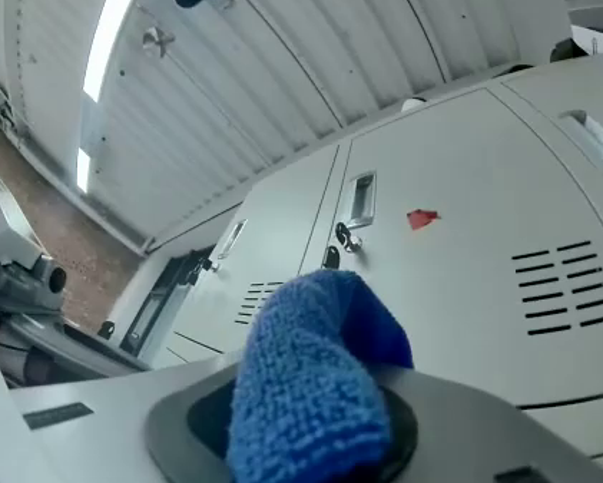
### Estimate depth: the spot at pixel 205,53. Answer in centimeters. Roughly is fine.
113 cm

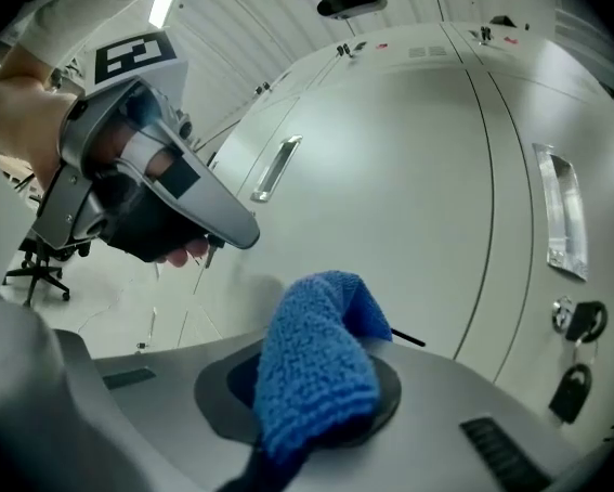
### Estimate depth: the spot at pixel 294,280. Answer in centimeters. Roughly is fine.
14 cm

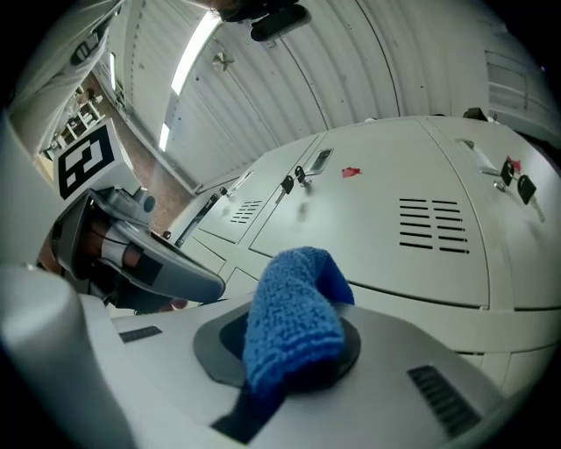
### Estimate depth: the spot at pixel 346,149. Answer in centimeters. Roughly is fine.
24 cm

